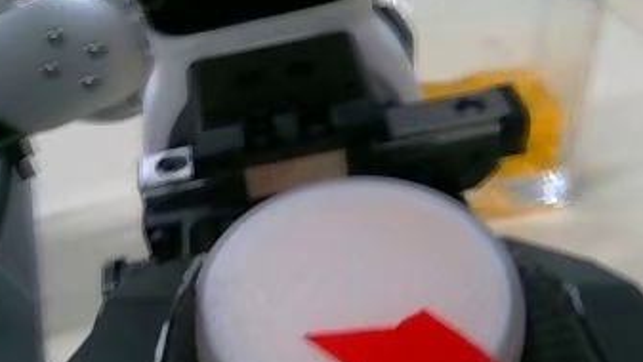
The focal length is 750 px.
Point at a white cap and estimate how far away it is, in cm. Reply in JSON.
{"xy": [329, 260], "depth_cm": 8.8}
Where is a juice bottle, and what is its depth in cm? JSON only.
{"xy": [359, 303], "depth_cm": 8.2}
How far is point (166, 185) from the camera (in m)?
0.129
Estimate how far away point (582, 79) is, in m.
0.317
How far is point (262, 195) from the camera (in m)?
0.134
